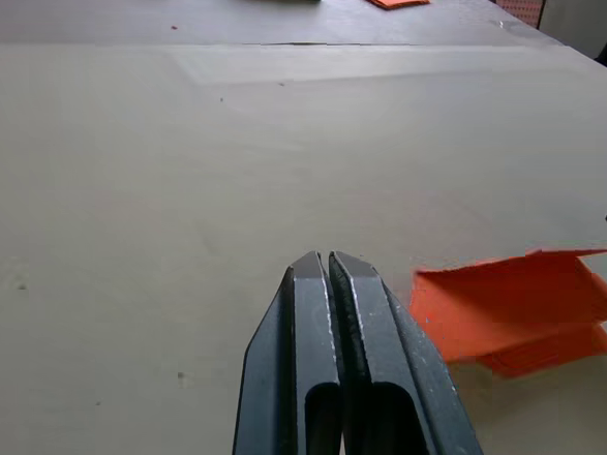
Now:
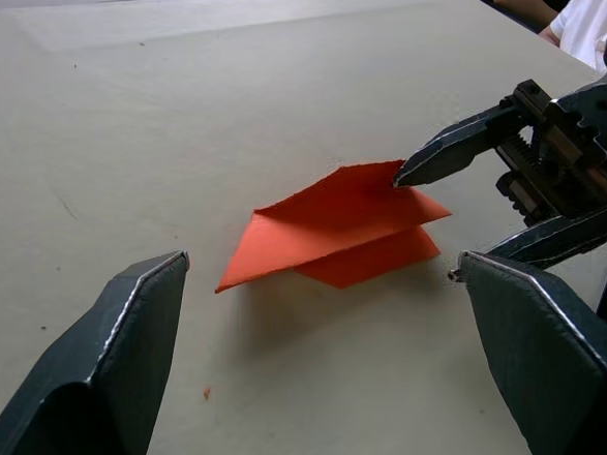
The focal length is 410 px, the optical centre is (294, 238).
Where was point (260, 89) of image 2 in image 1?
[396, 138]
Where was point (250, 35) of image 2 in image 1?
[384, 85]
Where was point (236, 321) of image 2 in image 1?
hidden
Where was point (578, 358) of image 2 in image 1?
on the gripper
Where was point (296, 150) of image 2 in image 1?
[437, 205]
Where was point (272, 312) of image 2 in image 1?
hidden
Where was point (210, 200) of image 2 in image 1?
[351, 248]
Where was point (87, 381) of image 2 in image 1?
on the gripper
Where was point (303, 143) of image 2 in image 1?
[444, 198]
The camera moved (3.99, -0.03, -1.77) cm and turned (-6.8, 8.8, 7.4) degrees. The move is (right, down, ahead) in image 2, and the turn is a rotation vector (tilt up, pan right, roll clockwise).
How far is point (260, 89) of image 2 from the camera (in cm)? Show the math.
In image 1: (396, 138)
Lens distortion: small
Without the rotation = (396, 138) rotated by (6.8, -8.8, -7.4) degrees = (317, 79)
Shift in x = 317 − 260 = 57 px
Pixels from centre = 317 − 294 = 23 px
Depth = (focal length × move right − pixels from centre × move ahead) ÷ shift = (410 × 3.99 − 23 × (-1.77)) ÷ 57 = (1635.9 − (-40.71)) ÷ 57 = 1676.61 ÷ 57 = 29.4 cm
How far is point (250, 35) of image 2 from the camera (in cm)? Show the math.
In image 1: (384, 85)
Lens distortion: small
Without the rotation = (384, 85) rotated by (6.8, -8.8, -7.4) degrees = (299, 23)
Shift in x = 299 − 250 = 49 px
Pixels from centre = 299 − 294 = 5 px
Depth = (focal length × move right − pixels from centre × move ahead) ÷ shift = (410 × 3.99 − 5 × (-1.77)) ÷ 49 = (1635.9 − (-8.85)) ÷ 49 = 1644.75 ÷ 49 = 33.6 cm
